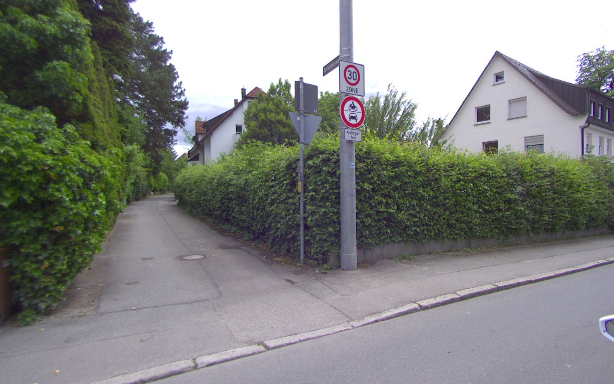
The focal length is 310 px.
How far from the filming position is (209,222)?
13.4 metres

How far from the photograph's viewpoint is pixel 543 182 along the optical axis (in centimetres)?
997

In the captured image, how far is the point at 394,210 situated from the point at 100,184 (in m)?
5.49

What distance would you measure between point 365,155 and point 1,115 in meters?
5.54

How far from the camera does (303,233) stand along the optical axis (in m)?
6.64

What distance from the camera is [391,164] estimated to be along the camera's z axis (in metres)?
7.00

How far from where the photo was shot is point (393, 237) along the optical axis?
6983 millimetres

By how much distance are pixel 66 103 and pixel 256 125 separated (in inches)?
933

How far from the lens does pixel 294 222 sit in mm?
6973

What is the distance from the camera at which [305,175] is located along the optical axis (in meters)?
6.64

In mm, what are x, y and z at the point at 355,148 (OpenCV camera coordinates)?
(964, -925, 6639)

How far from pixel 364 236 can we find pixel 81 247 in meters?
4.83

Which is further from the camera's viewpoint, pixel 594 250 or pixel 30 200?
pixel 594 250

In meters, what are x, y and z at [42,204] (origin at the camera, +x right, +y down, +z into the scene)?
(-3.19, 0.11, 3.76)

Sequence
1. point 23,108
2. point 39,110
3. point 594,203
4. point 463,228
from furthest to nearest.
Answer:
point 594,203 → point 463,228 → point 23,108 → point 39,110

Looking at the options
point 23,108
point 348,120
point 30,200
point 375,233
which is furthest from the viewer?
point 375,233

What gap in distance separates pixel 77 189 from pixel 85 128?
3.77ft

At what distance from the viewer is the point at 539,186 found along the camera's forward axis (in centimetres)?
978

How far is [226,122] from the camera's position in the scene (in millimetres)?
34225

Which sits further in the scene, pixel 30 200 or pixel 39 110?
pixel 39 110

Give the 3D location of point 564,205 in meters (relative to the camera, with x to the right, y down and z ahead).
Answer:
(8.59, 0.35, 10.61)

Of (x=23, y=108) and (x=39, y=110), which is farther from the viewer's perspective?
(x=23, y=108)

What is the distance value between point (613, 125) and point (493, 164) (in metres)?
28.1
